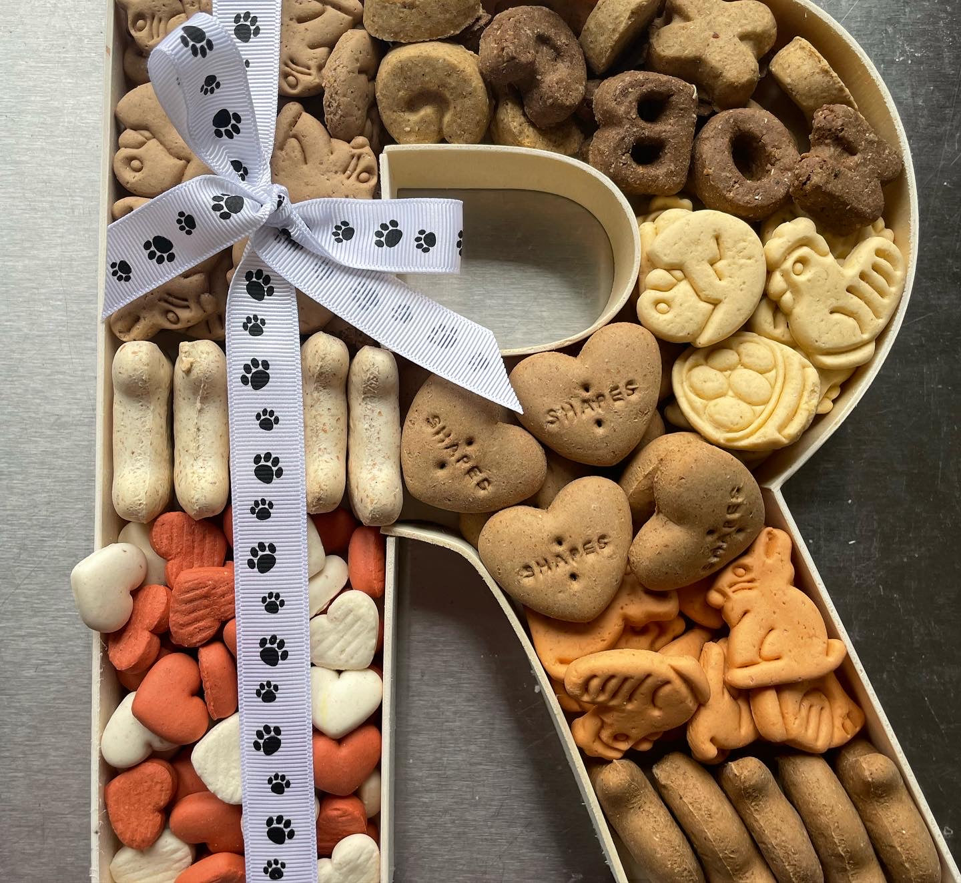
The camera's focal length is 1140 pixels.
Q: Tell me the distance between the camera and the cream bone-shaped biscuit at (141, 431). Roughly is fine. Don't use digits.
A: thirty-six centimetres
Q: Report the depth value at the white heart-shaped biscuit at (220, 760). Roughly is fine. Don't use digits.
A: thirty-six centimetres
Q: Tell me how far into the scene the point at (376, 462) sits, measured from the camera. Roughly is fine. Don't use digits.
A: thirty-seven centimetres
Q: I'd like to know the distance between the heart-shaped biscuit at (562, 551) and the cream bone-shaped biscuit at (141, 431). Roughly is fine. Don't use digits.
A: fourteen centimetres
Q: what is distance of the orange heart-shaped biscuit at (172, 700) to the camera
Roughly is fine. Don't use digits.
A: thirty-six centimetres
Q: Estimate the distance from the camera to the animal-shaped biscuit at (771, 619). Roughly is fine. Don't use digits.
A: thirty-six centimetres
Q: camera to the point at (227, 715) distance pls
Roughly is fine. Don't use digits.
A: thirty-seven centimetres
